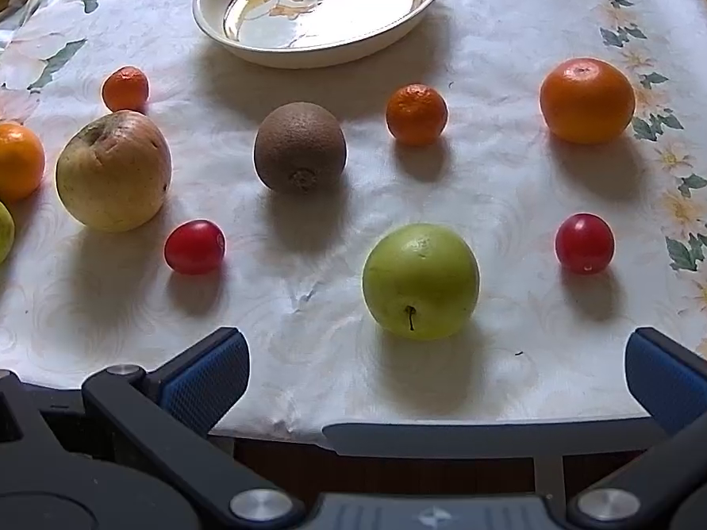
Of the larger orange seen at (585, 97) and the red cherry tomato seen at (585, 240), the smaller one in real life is the red cherry tomato.
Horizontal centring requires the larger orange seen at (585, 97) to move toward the left.
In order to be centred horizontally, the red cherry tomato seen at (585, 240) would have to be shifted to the left.
